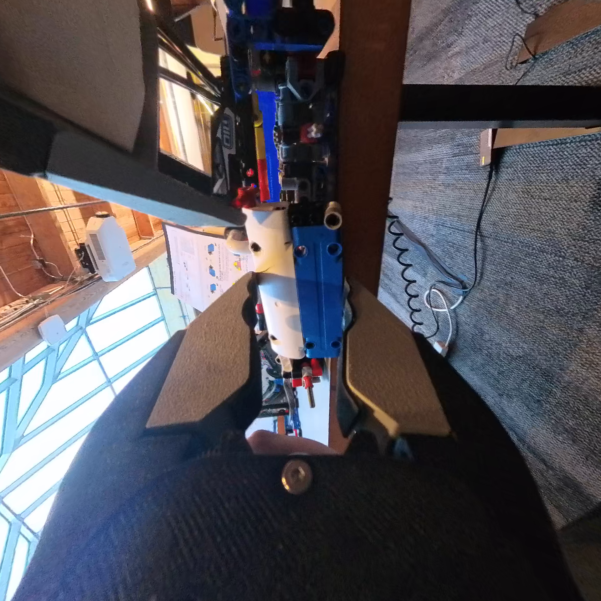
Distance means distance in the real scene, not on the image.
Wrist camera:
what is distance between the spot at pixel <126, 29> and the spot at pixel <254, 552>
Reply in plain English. I'd say 12.5 cm.
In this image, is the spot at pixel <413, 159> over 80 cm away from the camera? Yes
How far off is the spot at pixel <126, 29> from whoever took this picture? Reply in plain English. 6.9 cm, roughly.
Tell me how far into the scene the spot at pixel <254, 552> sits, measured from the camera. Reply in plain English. 4.1 cm from the camera.
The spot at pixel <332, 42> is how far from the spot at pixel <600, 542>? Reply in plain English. Best guess: 39.8 cm.
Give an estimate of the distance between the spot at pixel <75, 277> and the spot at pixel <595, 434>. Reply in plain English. Just about 437.6 cm.
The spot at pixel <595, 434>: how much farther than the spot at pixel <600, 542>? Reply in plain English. About 38.8 cm.
